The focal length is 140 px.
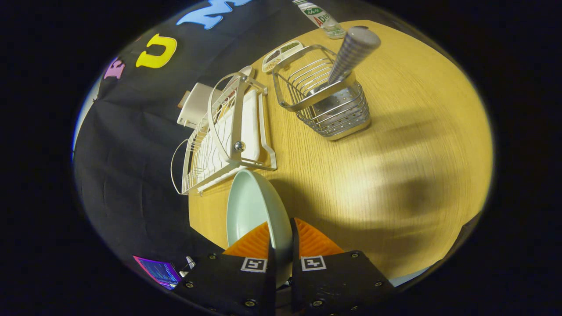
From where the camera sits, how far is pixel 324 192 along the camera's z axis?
168 mm

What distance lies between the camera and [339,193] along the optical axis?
155 millimetres

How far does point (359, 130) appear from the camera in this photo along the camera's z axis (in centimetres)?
15.7

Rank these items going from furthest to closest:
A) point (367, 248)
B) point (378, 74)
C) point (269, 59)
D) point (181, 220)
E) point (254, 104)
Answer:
1. point (181, 220)
2. point (269, 59)
3. point (254, 104)
4. point (378, 74)
5. point (367, 248)

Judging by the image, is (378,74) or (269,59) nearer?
(378,74)

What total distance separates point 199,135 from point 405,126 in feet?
2.178

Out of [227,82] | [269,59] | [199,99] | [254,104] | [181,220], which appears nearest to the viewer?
[254,104]

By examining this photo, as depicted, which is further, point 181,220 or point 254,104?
point 181,220

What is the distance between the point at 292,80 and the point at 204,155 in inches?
16.25

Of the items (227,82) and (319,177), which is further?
(227,82)

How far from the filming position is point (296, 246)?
0.281 ft

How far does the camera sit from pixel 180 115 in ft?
1.336

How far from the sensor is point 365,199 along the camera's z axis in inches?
5.25

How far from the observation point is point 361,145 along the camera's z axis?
0.499ft

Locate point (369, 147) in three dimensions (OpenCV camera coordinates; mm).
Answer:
(96, -21, 145)

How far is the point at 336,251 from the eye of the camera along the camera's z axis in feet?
0.248

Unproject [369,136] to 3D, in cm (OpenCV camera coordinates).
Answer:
(9.9, -3.7, 14.7)

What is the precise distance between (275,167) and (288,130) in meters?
0.076

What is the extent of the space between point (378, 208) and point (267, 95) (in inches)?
13.63

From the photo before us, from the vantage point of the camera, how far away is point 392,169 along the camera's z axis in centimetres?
12.2

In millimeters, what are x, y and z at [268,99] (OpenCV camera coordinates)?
(-39, -173, 308)

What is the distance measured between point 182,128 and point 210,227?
3.056 feet

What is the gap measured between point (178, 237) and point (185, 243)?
0.304ft
